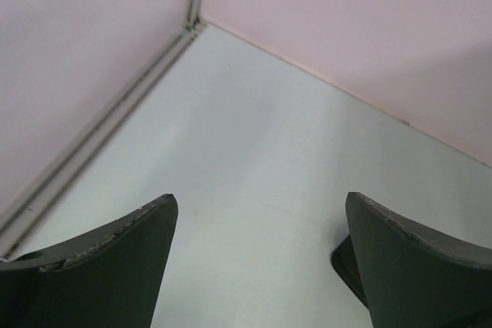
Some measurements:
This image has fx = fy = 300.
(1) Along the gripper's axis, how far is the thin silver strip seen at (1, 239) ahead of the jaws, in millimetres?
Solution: 89
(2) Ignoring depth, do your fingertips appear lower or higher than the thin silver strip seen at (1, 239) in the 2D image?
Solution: Higher.
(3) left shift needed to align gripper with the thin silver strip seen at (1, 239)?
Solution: Yes.
